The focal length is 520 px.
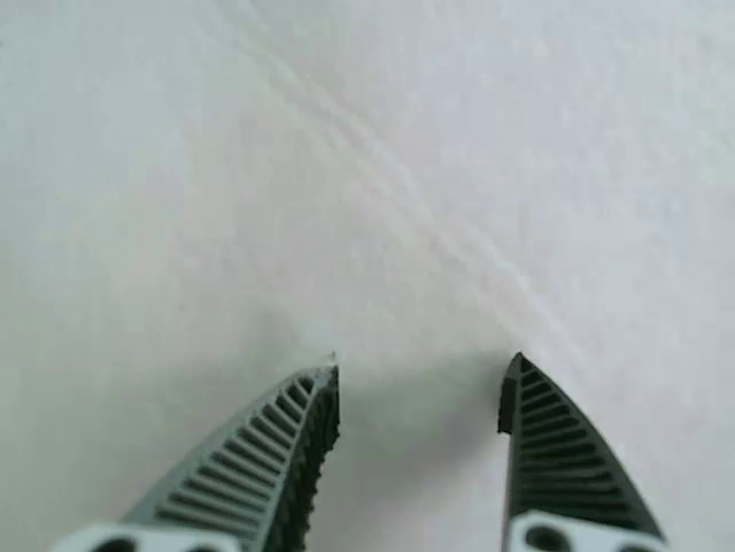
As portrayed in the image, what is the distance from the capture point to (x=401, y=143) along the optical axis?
0.140 meters

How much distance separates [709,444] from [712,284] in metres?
0.040

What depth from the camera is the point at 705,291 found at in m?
0.132

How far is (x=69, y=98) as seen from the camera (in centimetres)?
14.8

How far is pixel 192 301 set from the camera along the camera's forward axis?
146mm

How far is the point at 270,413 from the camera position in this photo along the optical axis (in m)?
0.108

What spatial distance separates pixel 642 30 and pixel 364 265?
0.093 m

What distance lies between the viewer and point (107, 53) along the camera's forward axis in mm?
147

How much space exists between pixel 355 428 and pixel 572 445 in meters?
0.066

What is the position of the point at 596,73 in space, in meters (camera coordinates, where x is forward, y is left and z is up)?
(0.134, -0.058, 0.056)

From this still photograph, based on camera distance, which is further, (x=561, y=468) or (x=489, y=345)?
(x=489, y=345)

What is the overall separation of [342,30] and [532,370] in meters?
0.102

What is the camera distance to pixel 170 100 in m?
0.146

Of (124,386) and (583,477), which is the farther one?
(124,386)

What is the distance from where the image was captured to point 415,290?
0.459 ft

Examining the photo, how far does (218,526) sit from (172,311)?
0.079 meters

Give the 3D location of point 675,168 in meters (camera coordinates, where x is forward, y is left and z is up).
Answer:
(0.132, -0.078, 0.031)

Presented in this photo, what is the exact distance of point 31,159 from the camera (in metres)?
0.149

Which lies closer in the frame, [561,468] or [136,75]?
[561,468]

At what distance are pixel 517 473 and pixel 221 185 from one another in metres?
0.106

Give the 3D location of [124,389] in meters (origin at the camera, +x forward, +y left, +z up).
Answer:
(0.148, 0.070, -0.028)
